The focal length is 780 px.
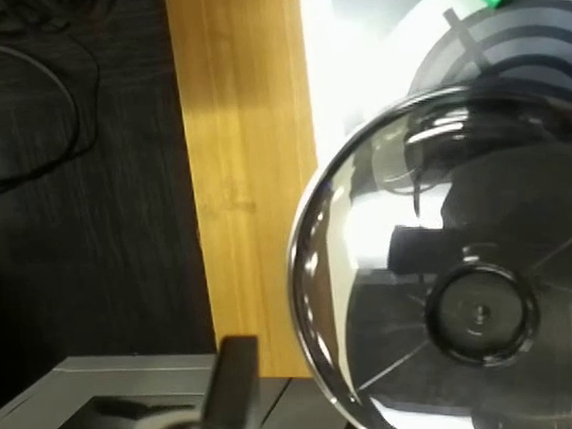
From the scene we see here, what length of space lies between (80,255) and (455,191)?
1195mm

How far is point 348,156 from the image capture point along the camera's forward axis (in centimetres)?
22.2

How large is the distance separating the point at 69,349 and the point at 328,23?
1.22 m

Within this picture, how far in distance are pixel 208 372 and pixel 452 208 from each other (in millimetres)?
1133

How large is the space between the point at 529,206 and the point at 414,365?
5.5cm

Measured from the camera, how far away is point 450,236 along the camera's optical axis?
0.21 metres

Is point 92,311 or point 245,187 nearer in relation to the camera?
point 245,187

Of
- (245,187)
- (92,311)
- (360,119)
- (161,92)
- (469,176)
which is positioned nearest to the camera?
(469,176)

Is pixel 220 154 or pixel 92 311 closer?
pixel 220 154

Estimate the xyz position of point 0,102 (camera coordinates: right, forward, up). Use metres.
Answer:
(-0.459, 1.303, 0.179)

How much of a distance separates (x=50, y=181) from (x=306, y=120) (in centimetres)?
63.8

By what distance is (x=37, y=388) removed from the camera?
1284mm

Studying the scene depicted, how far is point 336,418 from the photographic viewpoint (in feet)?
3.32

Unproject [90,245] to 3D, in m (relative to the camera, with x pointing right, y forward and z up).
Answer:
(-0.326, 1.325, -0.054)

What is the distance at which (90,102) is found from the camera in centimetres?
125.7

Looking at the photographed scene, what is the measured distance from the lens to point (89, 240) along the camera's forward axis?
1.32m

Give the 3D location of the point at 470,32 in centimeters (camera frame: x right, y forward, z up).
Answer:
(6.3, 26.8, 6.2)

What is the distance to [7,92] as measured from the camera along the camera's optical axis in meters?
1.29

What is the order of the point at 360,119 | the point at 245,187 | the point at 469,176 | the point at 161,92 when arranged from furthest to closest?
the point at 161,92 > the point at 245,187 > the point at 360,119 > the point at 469,176

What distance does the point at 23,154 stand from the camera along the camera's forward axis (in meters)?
1.31

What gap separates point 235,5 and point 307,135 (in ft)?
0.49

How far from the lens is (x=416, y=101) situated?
0.707 ft
